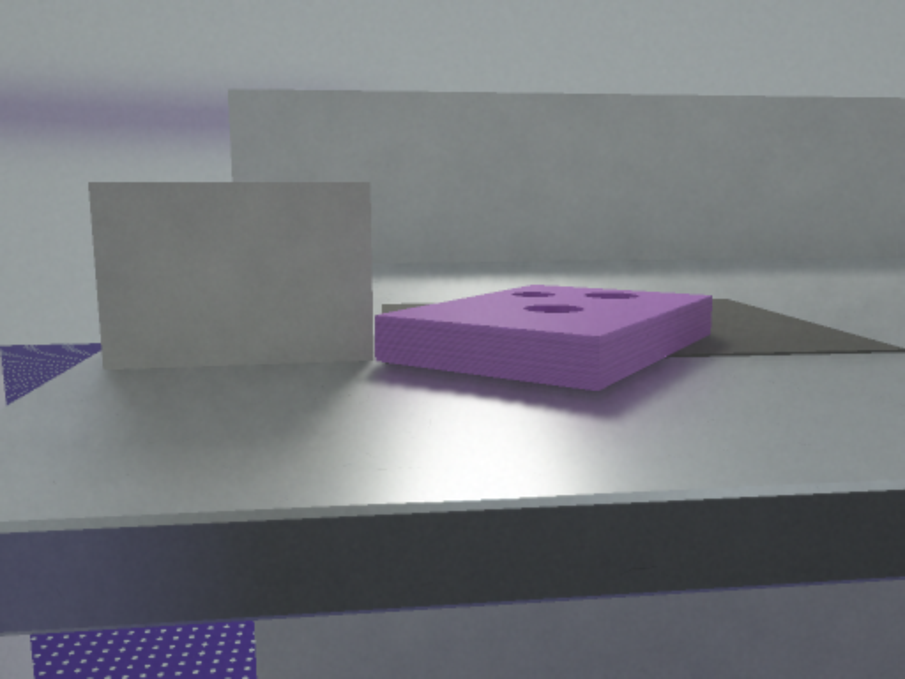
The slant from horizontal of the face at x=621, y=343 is 90°.
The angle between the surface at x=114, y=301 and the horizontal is 90°.
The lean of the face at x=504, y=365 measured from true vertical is 0°.
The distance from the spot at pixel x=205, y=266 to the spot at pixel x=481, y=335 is 13 centimetres.
